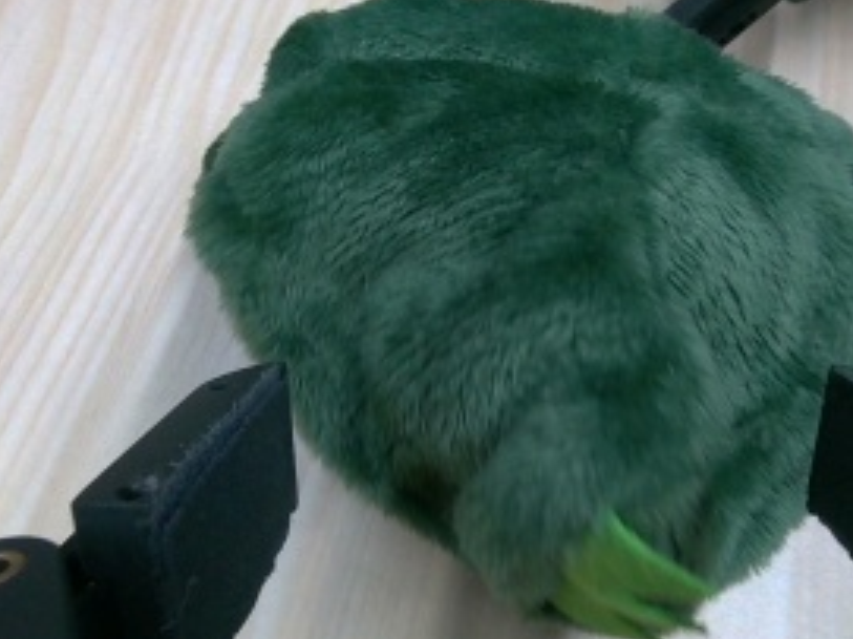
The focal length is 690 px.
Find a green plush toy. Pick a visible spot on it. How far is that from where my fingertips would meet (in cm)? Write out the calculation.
Where the fingertips would meet: pixel (552, 404), depth: about 11.4 cm
Green plush toy: pixel (542, 228), depth: about 11.1 cm
Ahead = object depth - fingertip depth = 11.1 - 11.4 = -0.3 cm
Right of the fingertips: about -0.2 cm
Down from the fingertips: about -2.9 cm
Straight-line distance = sqrt(ahead^2 + right^2 + down^2) = sqrt((-0.3)^2 + (-0.2)^2 + (-2.9)^2) = 2.9 cm
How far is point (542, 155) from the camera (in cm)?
11.8
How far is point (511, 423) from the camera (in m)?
0.106
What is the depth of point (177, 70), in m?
0.215
